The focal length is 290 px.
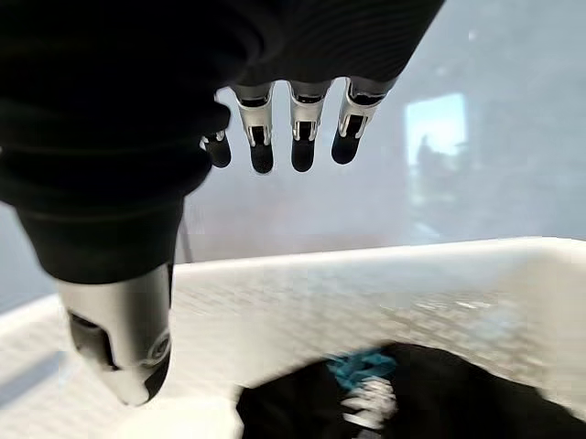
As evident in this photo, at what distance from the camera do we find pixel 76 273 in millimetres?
56

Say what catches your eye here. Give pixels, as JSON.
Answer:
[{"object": "dark laundry", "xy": [439, 394]}, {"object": "basket", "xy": [385, 261]}]

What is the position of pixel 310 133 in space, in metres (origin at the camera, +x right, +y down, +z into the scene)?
(0.017, -0.056, 0.158)

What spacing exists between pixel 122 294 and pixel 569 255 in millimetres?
265

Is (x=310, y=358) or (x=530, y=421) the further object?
(x=310, y=358)

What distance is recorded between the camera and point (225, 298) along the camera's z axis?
26.8 cm

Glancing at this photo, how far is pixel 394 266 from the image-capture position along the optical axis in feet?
0.75

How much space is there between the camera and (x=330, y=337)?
10.16 inches

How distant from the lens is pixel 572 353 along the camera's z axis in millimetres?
187

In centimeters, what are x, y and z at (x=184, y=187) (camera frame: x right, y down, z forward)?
(-2.0, -1.0, 5.9)

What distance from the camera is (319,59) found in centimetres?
7.5

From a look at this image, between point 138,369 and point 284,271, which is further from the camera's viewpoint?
point 284,271

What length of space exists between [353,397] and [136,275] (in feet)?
0.58

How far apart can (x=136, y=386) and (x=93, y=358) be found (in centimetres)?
1.6

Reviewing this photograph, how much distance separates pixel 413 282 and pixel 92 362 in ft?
0.72

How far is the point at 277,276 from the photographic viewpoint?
0.25 m

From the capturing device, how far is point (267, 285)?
256mm

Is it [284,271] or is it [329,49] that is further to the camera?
[284,271]
